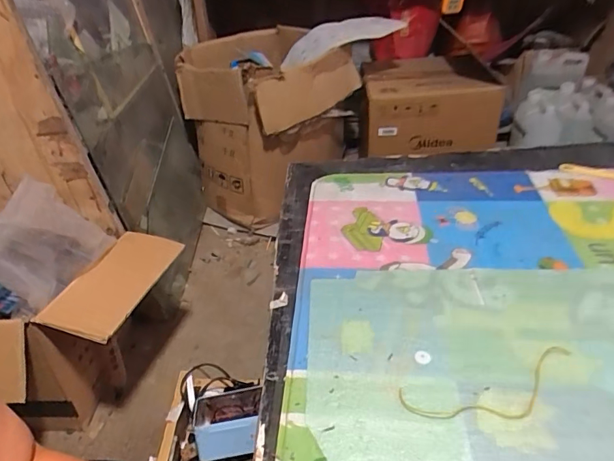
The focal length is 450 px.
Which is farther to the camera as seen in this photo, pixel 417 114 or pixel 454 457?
pixel 417 114

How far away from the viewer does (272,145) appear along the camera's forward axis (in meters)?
1.156

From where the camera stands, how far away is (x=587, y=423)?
52.1cm

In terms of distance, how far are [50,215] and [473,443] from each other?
655mm

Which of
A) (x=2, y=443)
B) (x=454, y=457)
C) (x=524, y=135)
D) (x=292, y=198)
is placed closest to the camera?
(x=2, y=443)

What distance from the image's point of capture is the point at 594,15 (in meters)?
1.773

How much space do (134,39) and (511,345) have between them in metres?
1.053

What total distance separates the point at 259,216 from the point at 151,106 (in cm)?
41.5

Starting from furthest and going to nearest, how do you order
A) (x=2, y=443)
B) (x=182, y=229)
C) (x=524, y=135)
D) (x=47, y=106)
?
1. (x=524, y=135)
2. (x=182, y=229)
3. (x=47, y=106)
4. (x=2, y=443)

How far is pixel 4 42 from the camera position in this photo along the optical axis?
67.1 centimetres

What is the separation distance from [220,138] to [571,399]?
94.6 centimetres

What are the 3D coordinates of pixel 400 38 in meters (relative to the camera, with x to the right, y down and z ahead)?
(0.323, -0.670, 1.620)

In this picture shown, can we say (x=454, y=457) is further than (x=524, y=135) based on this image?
No

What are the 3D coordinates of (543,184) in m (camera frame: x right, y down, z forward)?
(0.454, -0.089, 0.915)

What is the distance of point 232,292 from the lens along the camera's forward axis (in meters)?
1.140

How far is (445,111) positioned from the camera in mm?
1242

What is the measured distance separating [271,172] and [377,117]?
32.2 centimetres

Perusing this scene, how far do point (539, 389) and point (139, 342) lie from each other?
0.772 meters

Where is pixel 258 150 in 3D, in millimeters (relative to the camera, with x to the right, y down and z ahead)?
(-127, -208, 1174)

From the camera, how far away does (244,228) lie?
1.318m

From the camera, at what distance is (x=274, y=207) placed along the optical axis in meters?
1.276

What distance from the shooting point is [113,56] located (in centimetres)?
94.5

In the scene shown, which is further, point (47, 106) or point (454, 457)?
point (47, 106)
